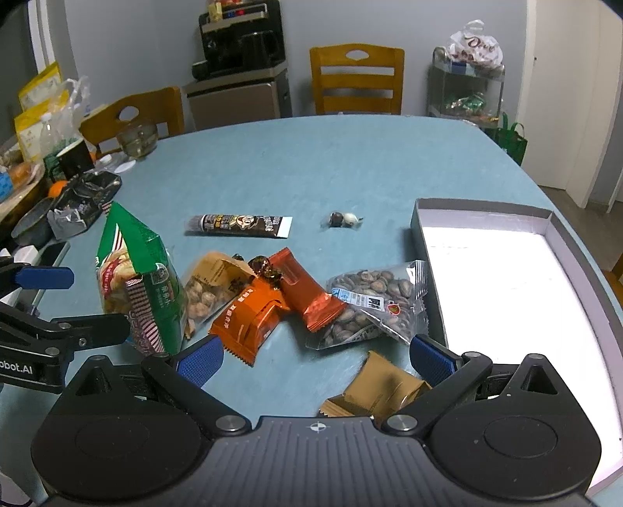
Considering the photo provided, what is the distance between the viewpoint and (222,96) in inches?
39.15

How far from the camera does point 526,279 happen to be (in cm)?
24.3

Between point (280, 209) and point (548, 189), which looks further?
point (548, 189)

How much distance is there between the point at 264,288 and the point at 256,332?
4.5cm

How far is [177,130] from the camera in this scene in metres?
0.658

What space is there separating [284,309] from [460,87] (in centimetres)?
146.6

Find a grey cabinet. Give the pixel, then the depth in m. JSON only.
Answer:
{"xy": [238, 70], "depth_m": 1.014}

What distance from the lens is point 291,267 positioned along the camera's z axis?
26.3cm

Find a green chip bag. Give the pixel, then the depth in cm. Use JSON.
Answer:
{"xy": [136, 281], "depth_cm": 15.2}

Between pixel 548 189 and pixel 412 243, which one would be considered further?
pixel 548 189

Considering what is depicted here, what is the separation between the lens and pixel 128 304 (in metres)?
0.156

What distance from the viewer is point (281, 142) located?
1.690 ft

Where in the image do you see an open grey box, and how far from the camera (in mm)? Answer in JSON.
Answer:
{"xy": [483, 207], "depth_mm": 287}

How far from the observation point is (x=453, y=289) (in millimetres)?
246

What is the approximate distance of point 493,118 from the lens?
1082 millimetres

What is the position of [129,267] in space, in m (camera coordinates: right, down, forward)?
(-0.119, 0.000, 0.156)

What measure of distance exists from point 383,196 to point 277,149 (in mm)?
242

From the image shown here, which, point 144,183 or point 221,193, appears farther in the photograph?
point 144,183

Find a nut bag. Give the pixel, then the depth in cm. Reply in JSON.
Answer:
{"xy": [374, 300], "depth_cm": 22.5}

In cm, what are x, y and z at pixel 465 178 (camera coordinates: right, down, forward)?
(22.6, -13.7, 39.0)

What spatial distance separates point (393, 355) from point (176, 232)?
303mm
